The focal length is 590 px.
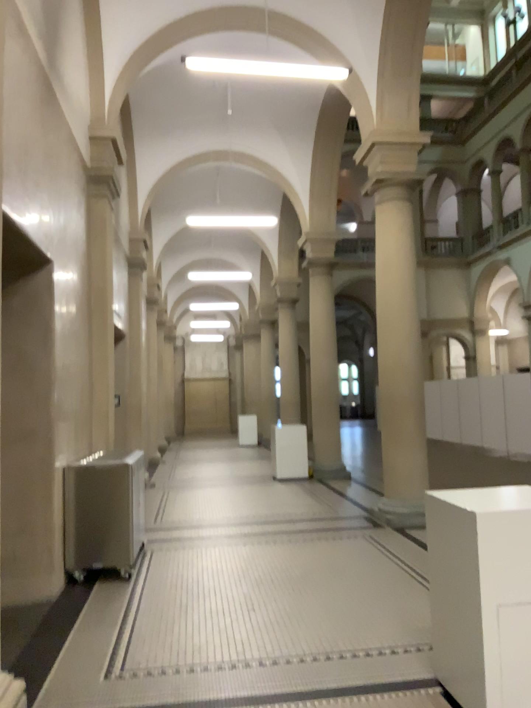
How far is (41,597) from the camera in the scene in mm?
4305

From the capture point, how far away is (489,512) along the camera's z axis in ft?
8.89

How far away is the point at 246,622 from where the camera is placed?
4039 mm

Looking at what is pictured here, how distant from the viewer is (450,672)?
289 cm

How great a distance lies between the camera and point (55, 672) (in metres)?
3.36

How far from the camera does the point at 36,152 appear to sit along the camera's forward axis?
3.91 meters

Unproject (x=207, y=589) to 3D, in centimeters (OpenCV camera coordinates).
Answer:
(-47, 189, 472)

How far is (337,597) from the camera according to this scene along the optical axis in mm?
4422

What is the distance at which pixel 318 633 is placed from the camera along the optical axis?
3809 mm

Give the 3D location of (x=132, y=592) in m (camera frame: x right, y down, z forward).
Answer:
(-1.07, 1.92, 4.73)

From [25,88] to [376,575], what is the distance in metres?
4.33

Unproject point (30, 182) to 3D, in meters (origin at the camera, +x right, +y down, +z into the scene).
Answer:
(-1.58, -1.13, 3.96)

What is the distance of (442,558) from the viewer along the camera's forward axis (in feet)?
9.66

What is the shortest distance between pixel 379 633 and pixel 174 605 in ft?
5.04
